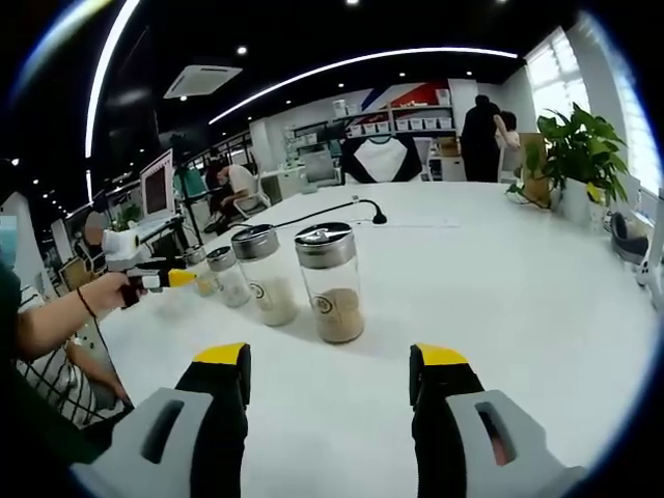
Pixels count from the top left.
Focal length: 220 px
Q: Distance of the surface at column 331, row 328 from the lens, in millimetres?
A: 215 mm
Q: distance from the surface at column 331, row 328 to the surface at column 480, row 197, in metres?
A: 0.710 m
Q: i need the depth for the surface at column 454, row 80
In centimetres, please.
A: 309.2 cm
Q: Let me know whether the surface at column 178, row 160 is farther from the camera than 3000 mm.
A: no
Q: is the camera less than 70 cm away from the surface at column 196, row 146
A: no
